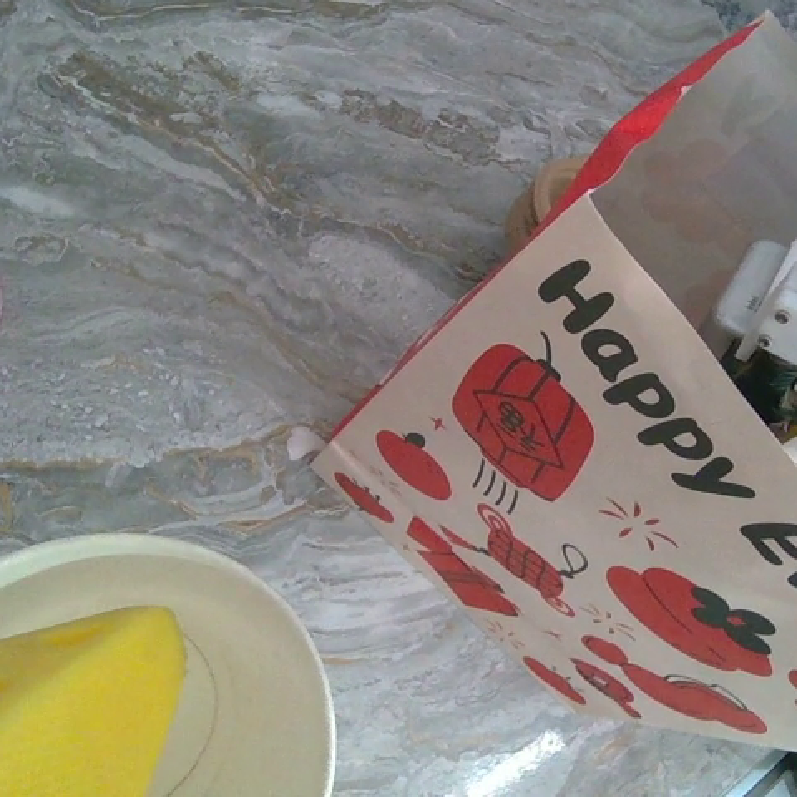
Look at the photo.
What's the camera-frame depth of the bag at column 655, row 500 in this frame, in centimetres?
The bag at column 655, row 500 has a depth from the camera of 18.4 cm.
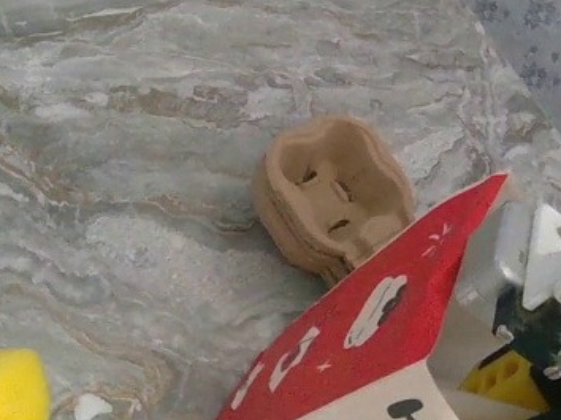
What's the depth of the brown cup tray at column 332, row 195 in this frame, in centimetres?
The brown cup tray has a depth from the camera of 49.9 cm.
